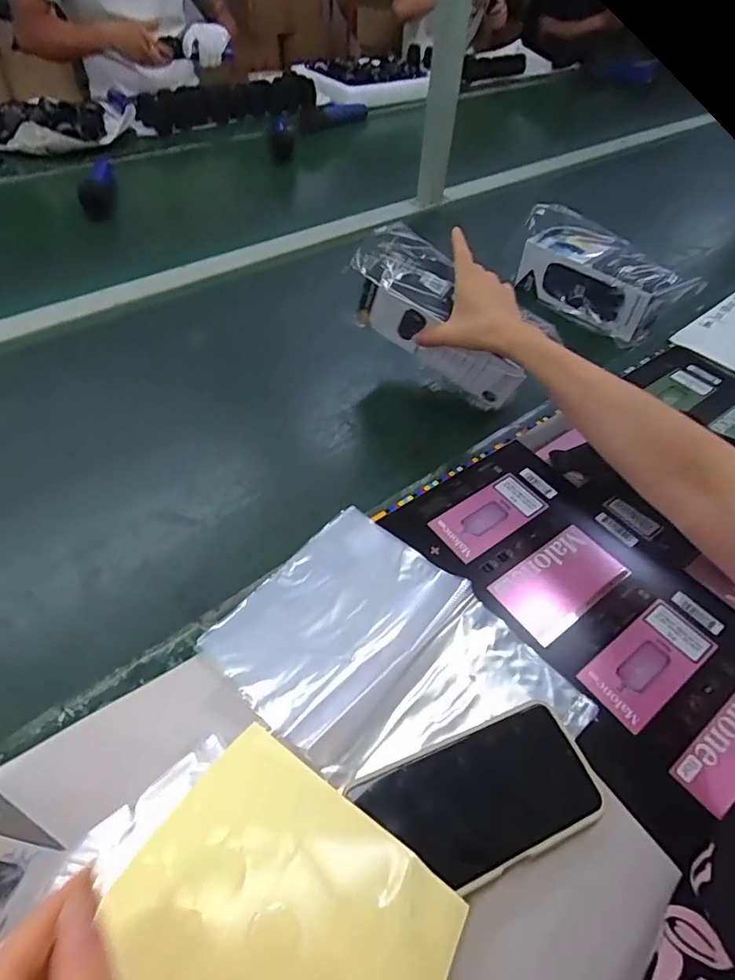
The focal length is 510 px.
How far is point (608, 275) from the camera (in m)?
0.67
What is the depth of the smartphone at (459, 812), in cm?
33.3
